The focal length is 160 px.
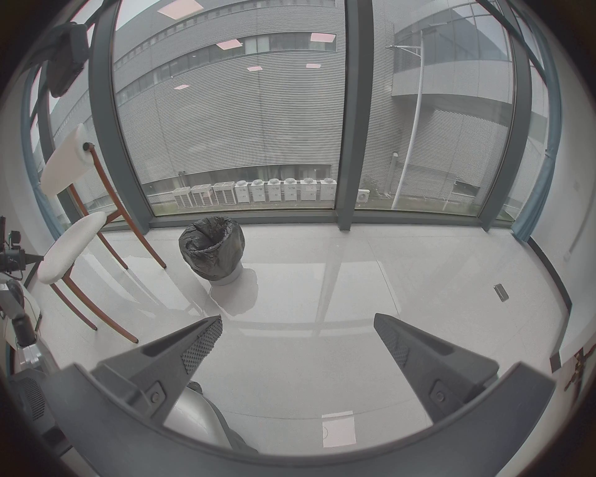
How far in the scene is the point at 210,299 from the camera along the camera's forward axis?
609 mm

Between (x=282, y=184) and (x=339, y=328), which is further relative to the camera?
(x=282, y=184)

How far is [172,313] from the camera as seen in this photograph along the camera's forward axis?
21.43 inches

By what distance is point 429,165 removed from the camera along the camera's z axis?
77.6 centimetres

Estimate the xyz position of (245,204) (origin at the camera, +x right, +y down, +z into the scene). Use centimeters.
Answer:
(-34.3, -23.3, 103.1)

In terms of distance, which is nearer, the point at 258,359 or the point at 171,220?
the point at 258,359

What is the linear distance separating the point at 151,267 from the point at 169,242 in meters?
0.209

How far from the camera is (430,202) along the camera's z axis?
0.944 metres

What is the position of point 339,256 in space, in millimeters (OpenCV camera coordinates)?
(213, 85, 787)

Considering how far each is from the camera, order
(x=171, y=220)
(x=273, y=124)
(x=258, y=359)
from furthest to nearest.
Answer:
(x=171, y=220)
(x=273, y=124)
(x=258, y=359)

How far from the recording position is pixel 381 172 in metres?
0.843

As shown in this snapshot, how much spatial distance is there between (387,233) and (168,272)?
1273mm

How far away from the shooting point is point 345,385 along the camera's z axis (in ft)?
1.243

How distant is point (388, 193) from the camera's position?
0.930 meters

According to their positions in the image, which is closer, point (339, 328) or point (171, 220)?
point (339, 328)

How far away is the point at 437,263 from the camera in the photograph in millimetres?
713

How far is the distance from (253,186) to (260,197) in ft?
0.271

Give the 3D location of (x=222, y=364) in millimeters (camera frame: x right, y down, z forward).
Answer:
(-250, 417, 428)

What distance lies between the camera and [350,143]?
63.6cm

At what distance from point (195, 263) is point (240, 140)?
0.668 m

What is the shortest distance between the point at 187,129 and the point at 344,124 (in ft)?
2.787

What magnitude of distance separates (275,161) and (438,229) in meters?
1.226

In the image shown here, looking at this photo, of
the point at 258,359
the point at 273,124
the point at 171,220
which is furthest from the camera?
the point at 171,220
